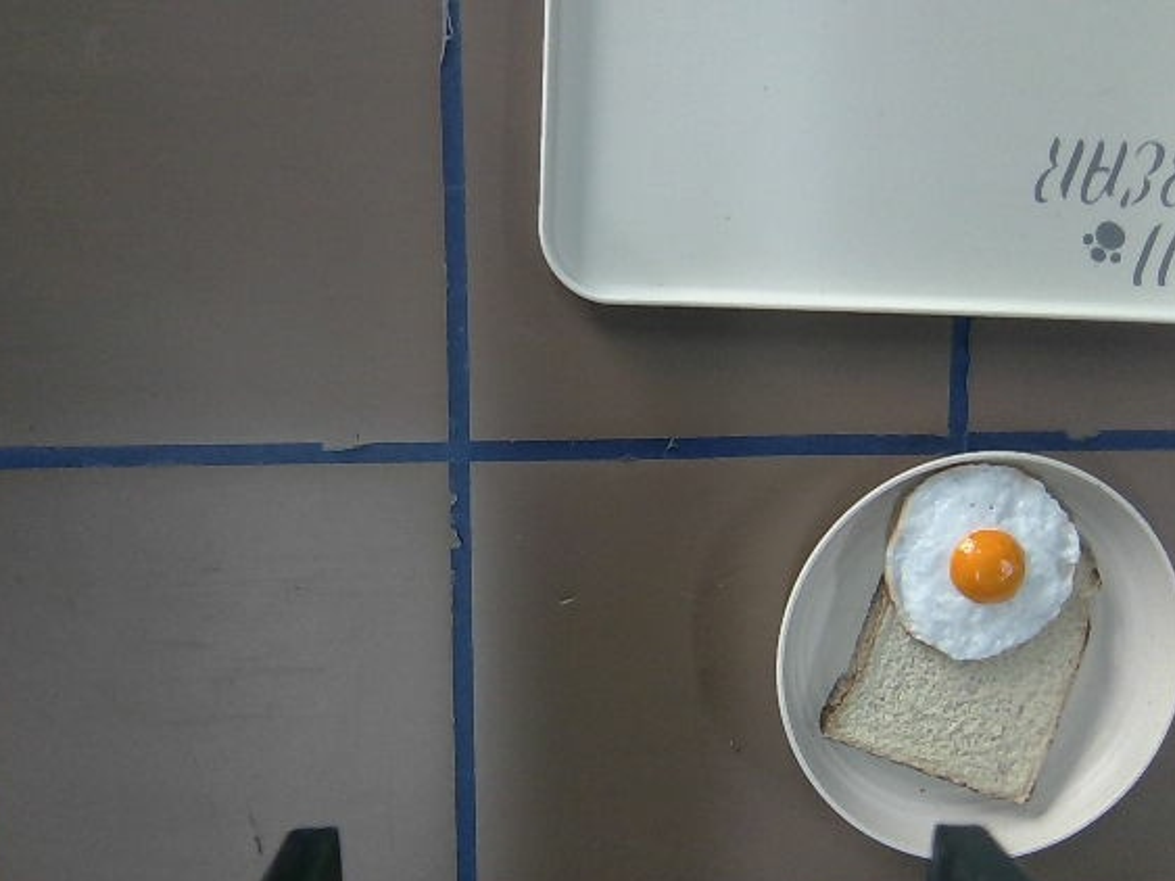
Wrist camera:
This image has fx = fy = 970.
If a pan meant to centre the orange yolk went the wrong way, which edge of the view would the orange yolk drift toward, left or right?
right
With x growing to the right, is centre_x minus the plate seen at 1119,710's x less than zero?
yes
